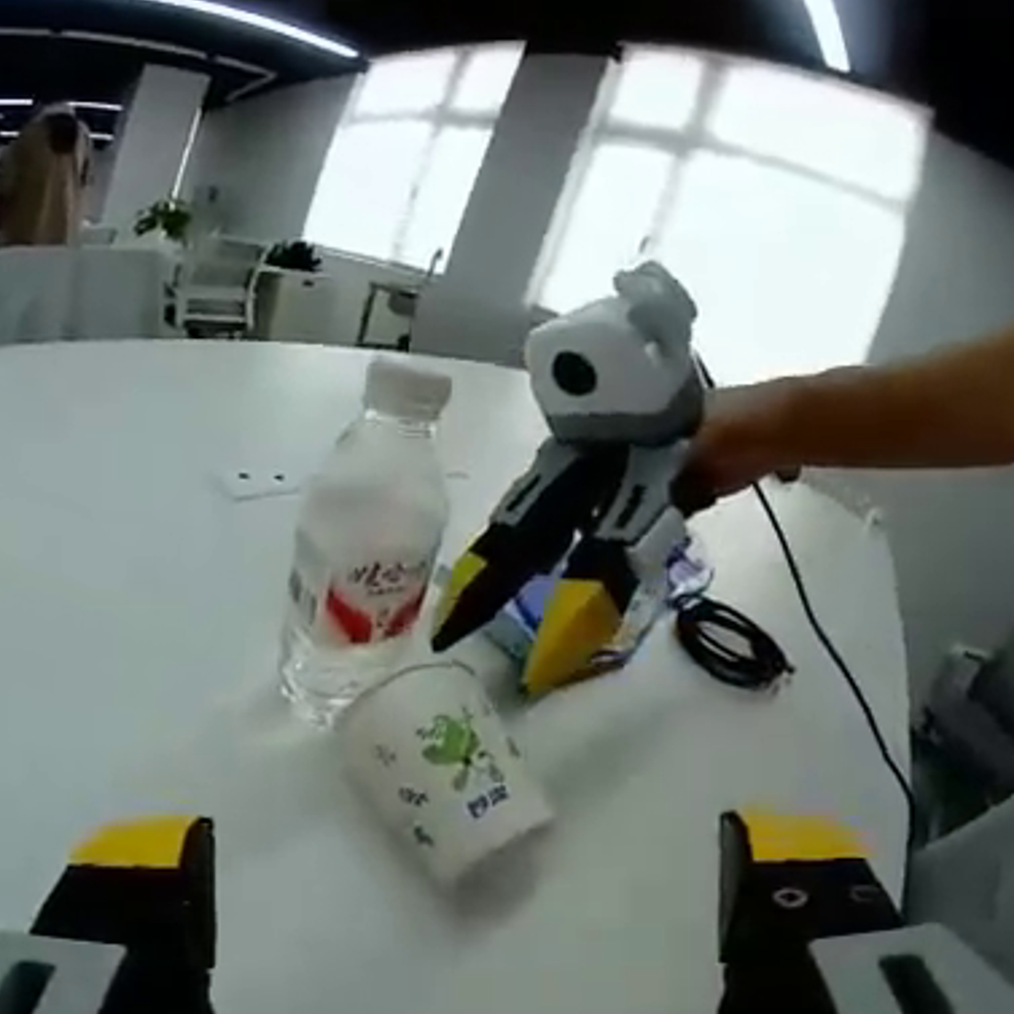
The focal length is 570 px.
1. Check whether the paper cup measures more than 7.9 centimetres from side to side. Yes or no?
no
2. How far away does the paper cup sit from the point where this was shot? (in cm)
20.1 centimetres
